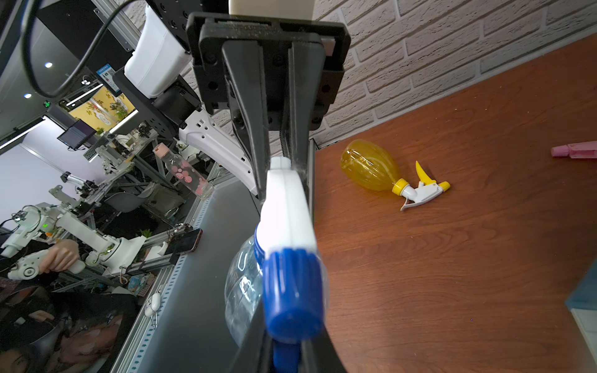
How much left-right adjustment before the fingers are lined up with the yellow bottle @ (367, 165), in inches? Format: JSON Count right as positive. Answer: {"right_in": 6.5}
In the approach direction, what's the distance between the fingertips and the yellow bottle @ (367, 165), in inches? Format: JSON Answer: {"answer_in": 13.8}
